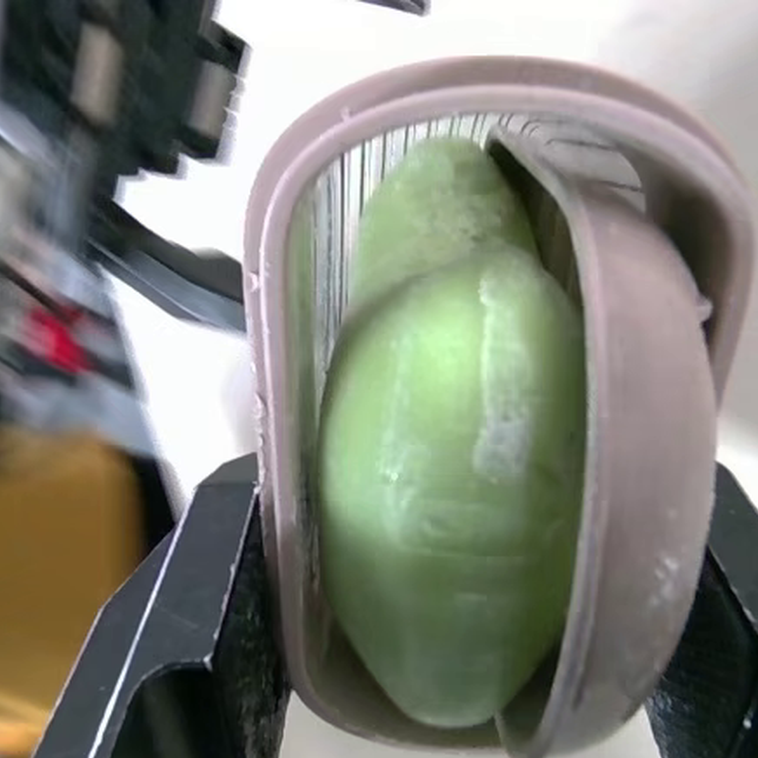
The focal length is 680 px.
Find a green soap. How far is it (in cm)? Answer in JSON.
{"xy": [454, 470], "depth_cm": 5.7}
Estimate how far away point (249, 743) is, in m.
0.061
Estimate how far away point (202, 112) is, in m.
0.182
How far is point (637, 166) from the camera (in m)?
0.061
